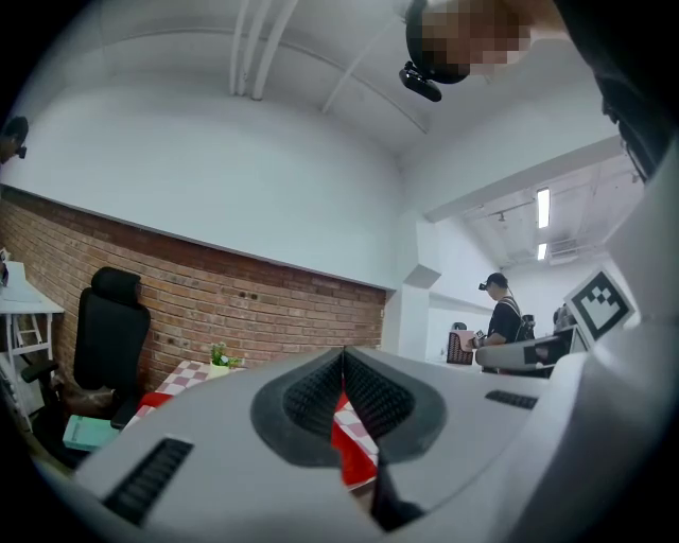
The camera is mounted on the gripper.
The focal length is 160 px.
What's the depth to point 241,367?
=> 784 mm
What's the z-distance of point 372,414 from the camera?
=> 71 mm
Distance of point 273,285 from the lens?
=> 971 mm
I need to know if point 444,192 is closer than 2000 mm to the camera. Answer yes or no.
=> Yes
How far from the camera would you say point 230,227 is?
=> 764 mm
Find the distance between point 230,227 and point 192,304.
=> 497 mm
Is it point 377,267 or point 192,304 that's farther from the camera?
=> Point 377,267
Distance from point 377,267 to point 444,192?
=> 922 mm
